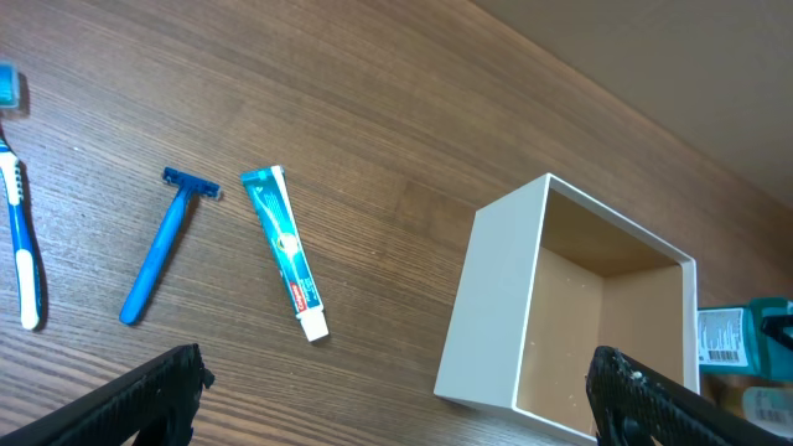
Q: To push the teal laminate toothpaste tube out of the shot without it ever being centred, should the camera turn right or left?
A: Right
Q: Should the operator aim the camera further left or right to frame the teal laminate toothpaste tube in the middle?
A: Left
